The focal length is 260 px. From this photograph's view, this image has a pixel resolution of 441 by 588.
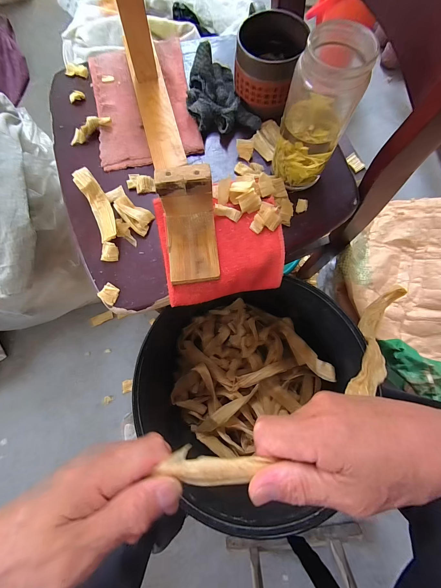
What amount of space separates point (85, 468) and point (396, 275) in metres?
0.608

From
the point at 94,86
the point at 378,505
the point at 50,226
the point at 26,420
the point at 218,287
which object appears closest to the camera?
the point at 378,505

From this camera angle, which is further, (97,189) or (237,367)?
(237,367)

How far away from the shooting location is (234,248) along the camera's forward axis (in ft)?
1.089

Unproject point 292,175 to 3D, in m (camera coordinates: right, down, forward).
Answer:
(0.092, -0.153, 0.331)

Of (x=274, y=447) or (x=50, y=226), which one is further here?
(x=50, y=226)

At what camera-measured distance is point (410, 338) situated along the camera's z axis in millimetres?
506

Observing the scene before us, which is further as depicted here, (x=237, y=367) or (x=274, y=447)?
(x=237, y=367)

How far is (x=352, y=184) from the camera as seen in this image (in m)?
0.363

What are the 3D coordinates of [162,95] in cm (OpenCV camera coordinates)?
(-8.5, -29.2, 37.9)

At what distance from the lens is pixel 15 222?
0.440 metres

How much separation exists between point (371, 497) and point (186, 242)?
28.4 centimetres

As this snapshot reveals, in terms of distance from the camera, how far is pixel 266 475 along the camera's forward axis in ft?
0.542

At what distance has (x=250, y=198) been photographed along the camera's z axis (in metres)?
0.331

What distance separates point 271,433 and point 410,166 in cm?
33.6

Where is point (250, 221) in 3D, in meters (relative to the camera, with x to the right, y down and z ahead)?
(0.040, -0.096, 0.341)

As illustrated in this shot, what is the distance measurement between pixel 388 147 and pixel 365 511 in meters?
0.340

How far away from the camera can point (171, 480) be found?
0.559 ft

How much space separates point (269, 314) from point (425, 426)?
1.222 ft

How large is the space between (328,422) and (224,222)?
25.8 cm

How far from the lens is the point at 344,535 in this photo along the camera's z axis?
595 millimetres

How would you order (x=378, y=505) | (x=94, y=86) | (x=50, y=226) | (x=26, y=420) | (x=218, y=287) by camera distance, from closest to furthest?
(x=378, y=505), (x=218, y=287), (x=94, y=86), (x=50, y=226), (x=26, y=420)

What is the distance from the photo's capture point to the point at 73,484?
0.506ft
